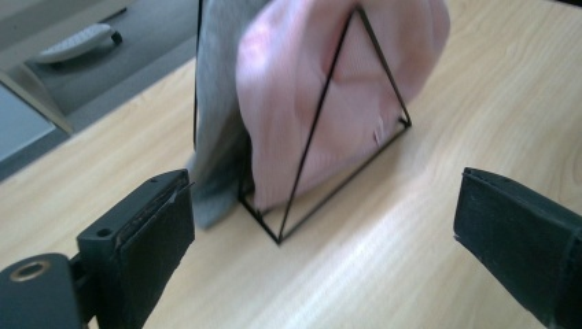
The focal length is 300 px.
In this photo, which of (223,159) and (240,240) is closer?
(223,159)

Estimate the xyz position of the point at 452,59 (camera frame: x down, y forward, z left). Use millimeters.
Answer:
(-132, 372, -202)

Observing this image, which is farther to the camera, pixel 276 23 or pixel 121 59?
pixel 121 59

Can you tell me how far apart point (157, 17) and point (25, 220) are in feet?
5.612

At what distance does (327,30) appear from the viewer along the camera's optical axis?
164mm

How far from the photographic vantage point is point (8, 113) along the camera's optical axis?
42.19 inches

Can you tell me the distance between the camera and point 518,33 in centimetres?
38.1

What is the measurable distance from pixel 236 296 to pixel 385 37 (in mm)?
234

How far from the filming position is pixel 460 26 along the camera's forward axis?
1.325ft

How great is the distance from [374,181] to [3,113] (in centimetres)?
136.7

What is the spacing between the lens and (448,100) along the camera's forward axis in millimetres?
337

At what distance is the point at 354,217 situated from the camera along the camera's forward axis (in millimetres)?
278

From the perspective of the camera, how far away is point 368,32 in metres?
0.186

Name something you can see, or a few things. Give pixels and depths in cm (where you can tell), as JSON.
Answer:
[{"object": "wire triangle", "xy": [312, 130]}, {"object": "pink hat", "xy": [309, 89], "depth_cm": 18.3}, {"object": "grey hat", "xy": [216, 103], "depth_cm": 19.7}]

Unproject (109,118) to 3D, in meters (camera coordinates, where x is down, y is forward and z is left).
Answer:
(-0.063, 0.403, 0.249)

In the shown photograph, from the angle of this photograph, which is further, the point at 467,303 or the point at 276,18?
the point at 467,303

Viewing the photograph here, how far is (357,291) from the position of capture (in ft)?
0.800

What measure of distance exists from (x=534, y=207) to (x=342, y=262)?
0.668 ft
